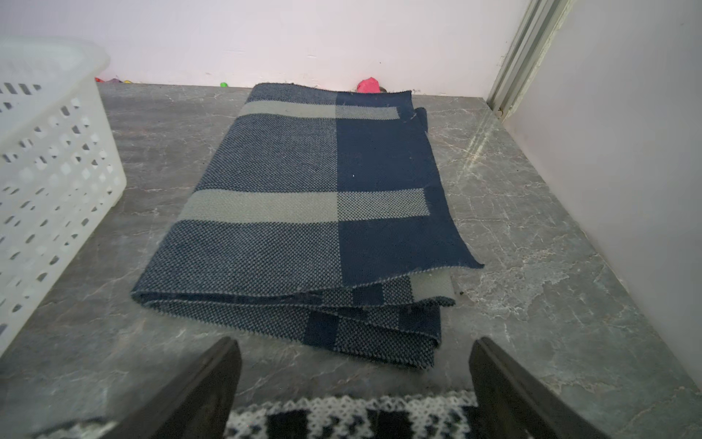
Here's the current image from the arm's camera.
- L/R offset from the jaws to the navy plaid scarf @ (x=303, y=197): left 4.2 centimeters
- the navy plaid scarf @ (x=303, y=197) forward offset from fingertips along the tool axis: 13.5 centimeters
